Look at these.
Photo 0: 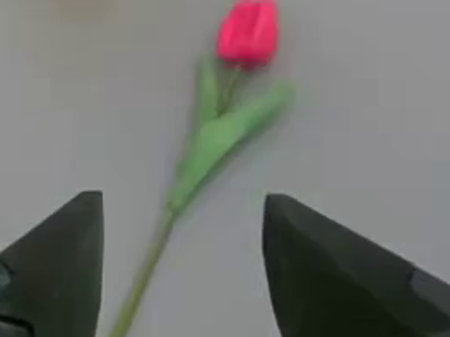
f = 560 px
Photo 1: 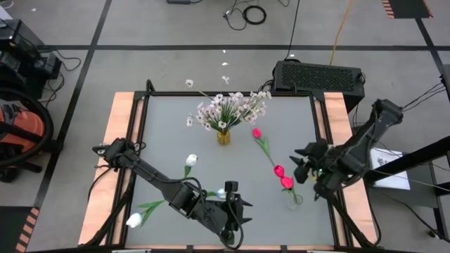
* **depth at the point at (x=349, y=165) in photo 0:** 0.328 m
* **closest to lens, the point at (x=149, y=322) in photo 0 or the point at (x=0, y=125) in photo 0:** The point at (x=149, y=322) in photo 0
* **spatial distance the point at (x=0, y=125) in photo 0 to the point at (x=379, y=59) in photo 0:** 0.240 m
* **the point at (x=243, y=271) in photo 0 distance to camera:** 0.295 m
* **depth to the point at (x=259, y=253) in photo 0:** 0.300 m
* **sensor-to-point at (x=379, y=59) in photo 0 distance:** 0.365 m
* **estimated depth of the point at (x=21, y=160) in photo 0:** 0.313 m
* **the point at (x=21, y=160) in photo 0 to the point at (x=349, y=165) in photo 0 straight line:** 0.188 m
